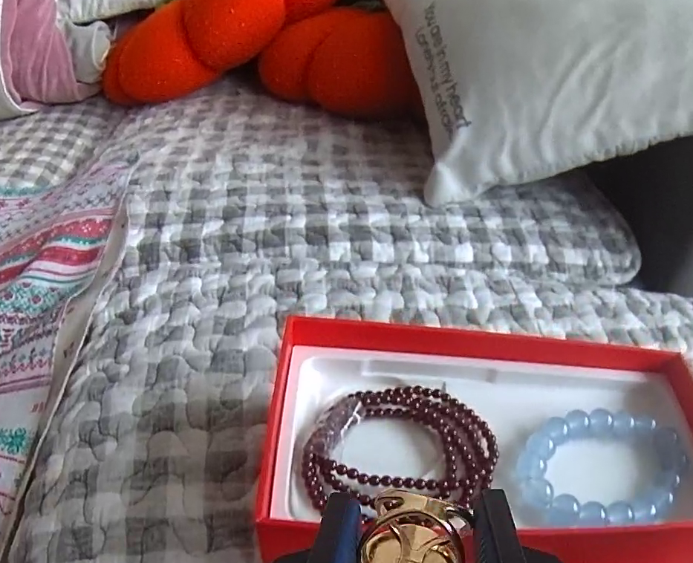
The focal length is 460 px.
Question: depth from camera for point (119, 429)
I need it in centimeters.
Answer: 24.1 cm

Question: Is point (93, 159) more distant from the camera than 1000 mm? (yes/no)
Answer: no

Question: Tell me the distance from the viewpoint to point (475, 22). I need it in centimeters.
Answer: 43.2 cm

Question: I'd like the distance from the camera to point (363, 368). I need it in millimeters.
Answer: 224 mm

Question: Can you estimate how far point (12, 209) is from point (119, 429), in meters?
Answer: 0.352 m

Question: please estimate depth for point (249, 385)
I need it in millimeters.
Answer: 266 mm

